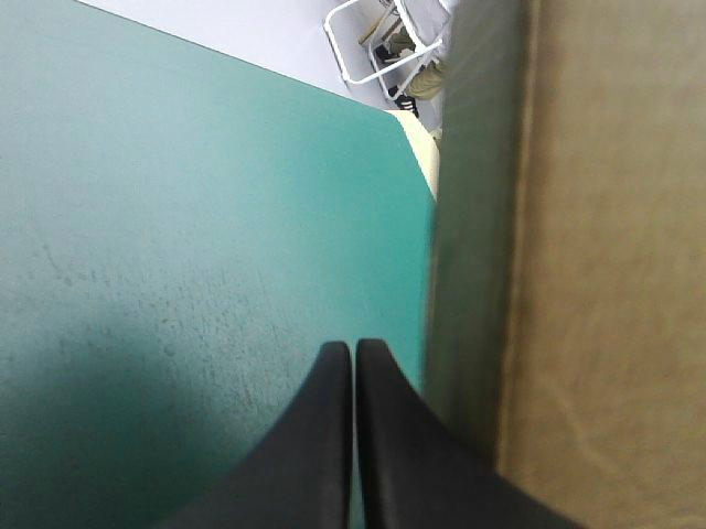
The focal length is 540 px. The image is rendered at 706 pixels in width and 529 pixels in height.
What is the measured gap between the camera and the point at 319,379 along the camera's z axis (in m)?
0.096

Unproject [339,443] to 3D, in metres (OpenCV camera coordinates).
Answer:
(-0.001, 0.030, 0.079)

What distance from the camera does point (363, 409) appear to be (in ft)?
0.310

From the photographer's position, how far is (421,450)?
0.246ft

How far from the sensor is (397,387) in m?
0.093

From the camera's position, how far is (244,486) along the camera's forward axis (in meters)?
0.067

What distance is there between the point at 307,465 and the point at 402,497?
1.4 cm

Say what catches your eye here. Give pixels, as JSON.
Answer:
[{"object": "brown board", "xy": [596, 277]}]

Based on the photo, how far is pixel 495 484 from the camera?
67mm

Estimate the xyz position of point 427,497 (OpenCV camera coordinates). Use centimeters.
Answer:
(0.9, 3.0, 6.3)

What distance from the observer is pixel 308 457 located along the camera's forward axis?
7.3cm

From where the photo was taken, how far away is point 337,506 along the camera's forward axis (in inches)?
2.46
